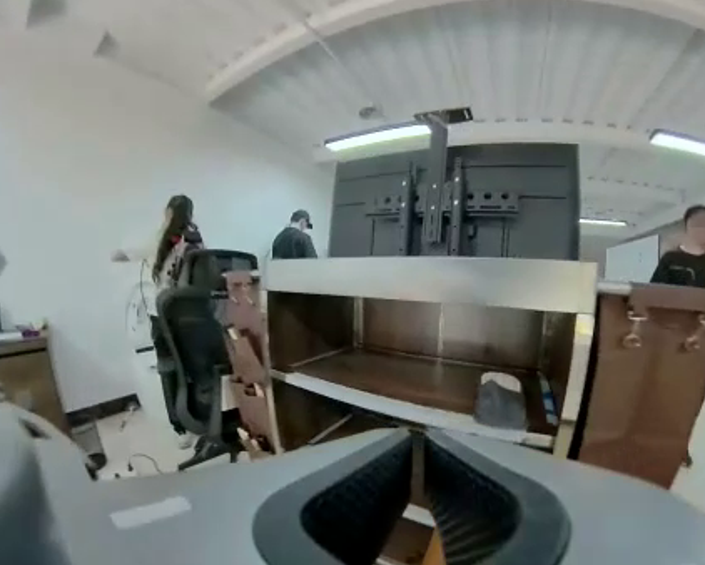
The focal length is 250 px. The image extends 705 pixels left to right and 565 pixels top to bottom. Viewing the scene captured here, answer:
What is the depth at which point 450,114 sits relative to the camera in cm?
90.7

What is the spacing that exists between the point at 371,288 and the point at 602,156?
3716mm

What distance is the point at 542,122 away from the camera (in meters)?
1.953

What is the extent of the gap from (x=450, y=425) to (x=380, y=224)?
35.96 inches

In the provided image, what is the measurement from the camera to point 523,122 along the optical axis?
6.759ft

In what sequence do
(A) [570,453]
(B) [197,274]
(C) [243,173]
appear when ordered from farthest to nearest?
1. (C) [243,173]
2. (B) [197,274]
3. (A) [570,453]

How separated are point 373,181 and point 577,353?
1.127 meters

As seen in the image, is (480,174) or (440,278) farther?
(480,174)

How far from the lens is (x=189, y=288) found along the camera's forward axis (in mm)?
932

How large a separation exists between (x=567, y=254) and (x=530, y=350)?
41.1 centimetres

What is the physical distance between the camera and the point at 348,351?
3.034 feet

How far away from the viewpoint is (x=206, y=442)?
3.960 feet

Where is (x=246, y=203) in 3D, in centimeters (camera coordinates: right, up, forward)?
(-121.5, 88.9, 285.5)

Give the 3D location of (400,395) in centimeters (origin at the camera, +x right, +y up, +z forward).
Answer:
(9.9, -25.4, 52.5)

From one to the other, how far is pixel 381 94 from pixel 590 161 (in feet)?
9.049

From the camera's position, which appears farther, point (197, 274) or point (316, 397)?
point (197, 274)

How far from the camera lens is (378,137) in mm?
2344

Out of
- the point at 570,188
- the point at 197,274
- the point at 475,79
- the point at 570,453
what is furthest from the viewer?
the point at 475,79

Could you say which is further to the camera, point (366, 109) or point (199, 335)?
point (366, 109)

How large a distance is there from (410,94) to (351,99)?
60.5cm

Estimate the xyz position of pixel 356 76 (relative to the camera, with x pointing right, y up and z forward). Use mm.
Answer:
(-63, 1890, 2028)

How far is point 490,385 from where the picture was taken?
0.435 meters

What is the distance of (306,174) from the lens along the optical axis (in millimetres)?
3516
